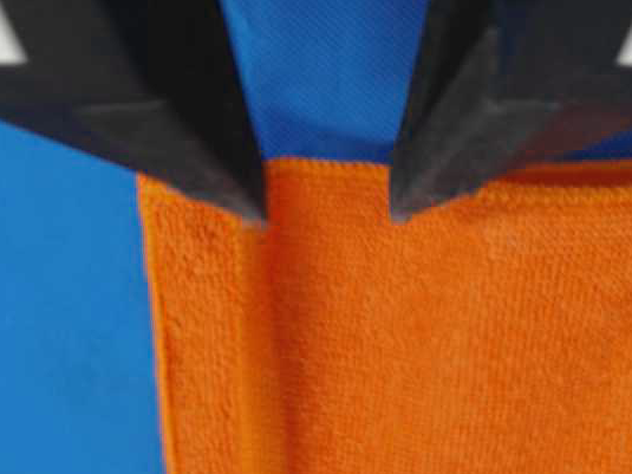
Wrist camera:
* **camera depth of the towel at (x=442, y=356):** 195 millimetres
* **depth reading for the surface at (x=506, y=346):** 188 millimetres
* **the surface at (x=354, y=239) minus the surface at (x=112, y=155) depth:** 84 millimetres
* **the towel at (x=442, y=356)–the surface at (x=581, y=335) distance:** 35 millimetres
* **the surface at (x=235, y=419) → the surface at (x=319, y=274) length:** 45 millimetres
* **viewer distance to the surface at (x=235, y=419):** 203 millimetres
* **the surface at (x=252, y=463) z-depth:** 204 millimetres
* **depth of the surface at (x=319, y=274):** 196 millimetres
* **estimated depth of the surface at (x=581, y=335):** 185 millimetres
